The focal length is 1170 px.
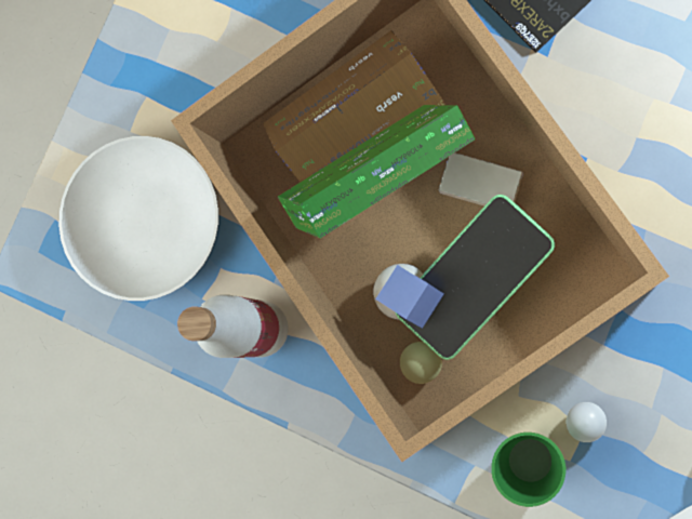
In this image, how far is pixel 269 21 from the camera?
1268mm

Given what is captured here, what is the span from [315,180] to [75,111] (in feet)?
1.146

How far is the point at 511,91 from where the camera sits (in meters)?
1.118

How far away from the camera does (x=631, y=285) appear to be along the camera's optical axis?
3.483 feet

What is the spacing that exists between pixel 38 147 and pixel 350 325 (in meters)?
1.204

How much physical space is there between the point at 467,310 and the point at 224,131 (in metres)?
0.320

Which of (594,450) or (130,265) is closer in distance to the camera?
(594,450)

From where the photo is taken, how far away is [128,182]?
127.7 cm

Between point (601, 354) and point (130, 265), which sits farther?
point (130, 265)

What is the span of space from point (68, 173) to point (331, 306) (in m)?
0.333

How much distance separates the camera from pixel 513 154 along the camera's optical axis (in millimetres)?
1207

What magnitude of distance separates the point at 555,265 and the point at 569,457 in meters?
0.196

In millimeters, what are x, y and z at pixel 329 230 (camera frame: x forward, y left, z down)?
(1046, 15, -26)

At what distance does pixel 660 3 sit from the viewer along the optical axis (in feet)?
3.922

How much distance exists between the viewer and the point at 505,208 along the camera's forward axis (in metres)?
1.125

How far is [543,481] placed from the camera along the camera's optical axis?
1159 mm

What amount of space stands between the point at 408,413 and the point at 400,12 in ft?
1.380

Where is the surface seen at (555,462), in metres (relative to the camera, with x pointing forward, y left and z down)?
(1.144, -0.206, 0.199)

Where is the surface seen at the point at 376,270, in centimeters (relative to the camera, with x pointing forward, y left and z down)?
(122.3, -3.2, 1.2)

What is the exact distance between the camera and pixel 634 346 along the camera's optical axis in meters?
1.173
